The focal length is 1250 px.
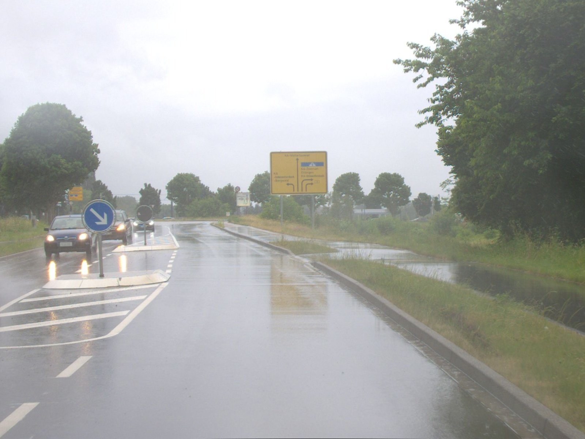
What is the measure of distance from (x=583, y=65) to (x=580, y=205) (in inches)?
525

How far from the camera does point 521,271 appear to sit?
28.9 meters

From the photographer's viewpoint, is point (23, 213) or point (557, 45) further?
point (557, 45)

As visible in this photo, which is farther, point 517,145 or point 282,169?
point 282,169

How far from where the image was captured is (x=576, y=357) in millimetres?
11372

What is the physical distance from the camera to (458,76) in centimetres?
3697

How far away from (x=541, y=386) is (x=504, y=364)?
138 cm

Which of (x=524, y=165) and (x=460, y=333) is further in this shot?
(x=524, y=165)

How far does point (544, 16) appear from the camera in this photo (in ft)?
105

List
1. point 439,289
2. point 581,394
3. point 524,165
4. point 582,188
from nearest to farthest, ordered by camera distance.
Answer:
point 581,394
point 439,289
point 524,165
point 582,188

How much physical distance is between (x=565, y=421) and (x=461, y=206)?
181 ft

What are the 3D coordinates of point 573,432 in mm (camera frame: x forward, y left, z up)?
(7780, -1745, -1319)

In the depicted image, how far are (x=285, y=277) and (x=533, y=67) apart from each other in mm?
44741

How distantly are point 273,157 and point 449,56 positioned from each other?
139 ft

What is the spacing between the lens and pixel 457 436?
26.6 feet

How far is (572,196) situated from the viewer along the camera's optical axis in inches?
1652

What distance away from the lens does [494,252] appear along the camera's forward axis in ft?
109

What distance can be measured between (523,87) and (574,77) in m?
2.66

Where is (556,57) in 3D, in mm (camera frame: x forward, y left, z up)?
(32192, -6810, 4147)

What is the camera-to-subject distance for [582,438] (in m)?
7.64

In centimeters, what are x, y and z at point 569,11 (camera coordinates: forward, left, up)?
(3209, -712, 530)

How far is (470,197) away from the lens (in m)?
56.3

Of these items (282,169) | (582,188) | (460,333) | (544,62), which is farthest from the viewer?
(282,169)
